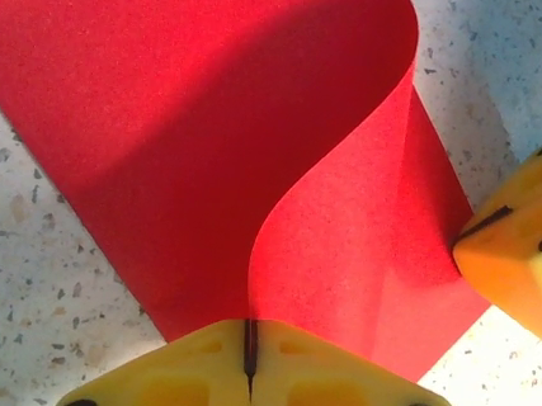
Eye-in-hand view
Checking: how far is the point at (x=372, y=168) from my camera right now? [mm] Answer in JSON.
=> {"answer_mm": 134}
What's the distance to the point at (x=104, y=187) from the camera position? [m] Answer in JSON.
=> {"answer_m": 0.105}
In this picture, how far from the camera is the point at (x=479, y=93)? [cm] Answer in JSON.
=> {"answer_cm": 15.2}
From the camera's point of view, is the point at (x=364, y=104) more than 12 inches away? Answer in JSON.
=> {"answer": false}
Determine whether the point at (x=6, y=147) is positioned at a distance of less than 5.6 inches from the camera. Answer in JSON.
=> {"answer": true}
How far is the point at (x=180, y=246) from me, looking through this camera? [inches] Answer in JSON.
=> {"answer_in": 4.5}
